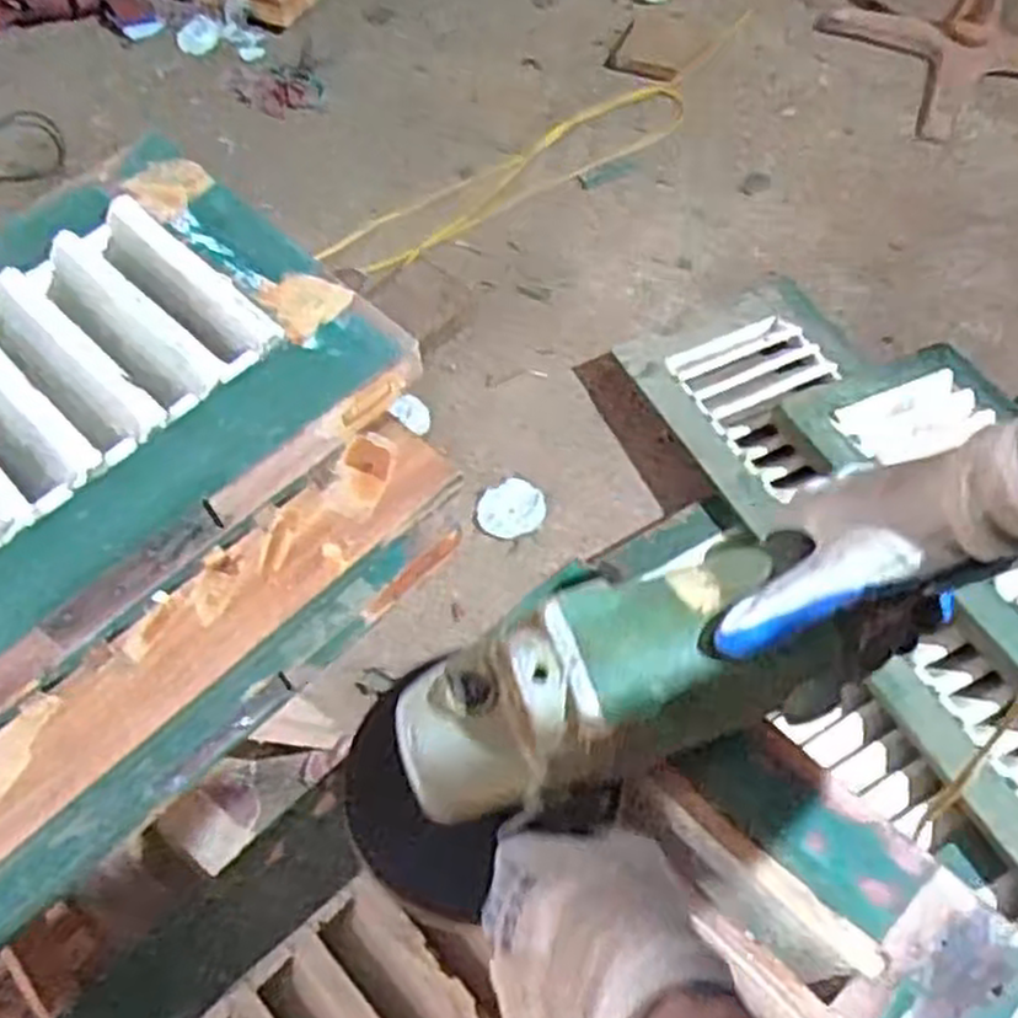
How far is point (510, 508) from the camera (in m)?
1.457
